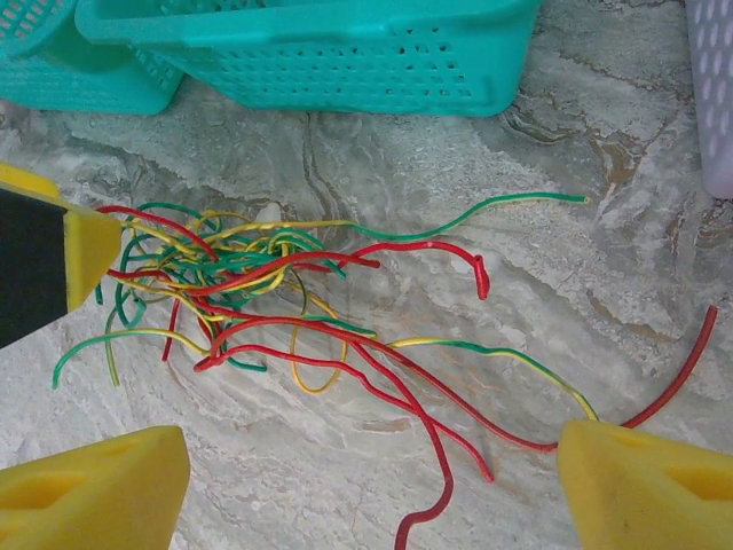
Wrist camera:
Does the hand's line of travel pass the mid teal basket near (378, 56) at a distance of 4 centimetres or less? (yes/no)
No.
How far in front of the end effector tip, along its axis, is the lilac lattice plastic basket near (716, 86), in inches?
5.1
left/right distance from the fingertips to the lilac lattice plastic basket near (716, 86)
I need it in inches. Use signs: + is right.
+5.6
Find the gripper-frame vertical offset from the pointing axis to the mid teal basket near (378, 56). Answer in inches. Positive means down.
-3.0
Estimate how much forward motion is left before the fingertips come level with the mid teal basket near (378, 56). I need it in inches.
6.5
